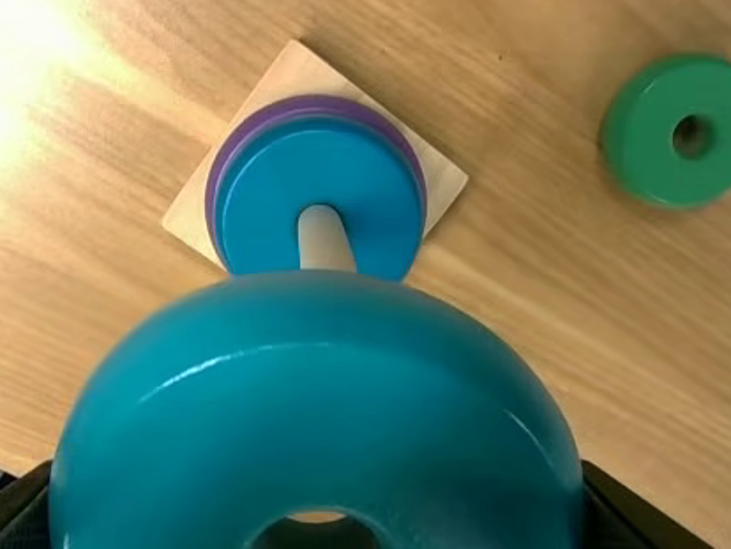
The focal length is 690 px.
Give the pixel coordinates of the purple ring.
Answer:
(214, 200)

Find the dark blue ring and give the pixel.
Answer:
(278, 184)

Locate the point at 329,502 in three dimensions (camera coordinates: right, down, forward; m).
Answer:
(-0.004, 0.025, 0.075)

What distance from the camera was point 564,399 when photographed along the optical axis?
0.316 meters

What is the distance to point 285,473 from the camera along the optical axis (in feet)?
0.241

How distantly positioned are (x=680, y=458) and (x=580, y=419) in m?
0.056

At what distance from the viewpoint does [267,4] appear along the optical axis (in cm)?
24.7

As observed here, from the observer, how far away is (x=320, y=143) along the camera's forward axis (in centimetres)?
20.5

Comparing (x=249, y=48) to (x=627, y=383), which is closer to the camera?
(x=249, y=48)

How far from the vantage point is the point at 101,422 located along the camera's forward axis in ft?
0.239

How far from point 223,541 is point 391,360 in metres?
0.028

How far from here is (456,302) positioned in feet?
0.967

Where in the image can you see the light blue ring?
[315,406]

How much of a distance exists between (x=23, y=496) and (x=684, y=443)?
322 millimetres

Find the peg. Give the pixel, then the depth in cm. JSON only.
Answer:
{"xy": [324, 240], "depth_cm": 18.4}

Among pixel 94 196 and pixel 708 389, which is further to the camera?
pixel 708 389

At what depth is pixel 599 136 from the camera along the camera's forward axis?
0.277 metres

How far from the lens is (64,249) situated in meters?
0.269

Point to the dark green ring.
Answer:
(641, 150)

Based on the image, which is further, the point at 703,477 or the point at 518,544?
the point at 703,477

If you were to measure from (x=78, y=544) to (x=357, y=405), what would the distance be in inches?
1.38

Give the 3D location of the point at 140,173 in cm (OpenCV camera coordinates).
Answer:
(-8.8, -4.0, 26.2)
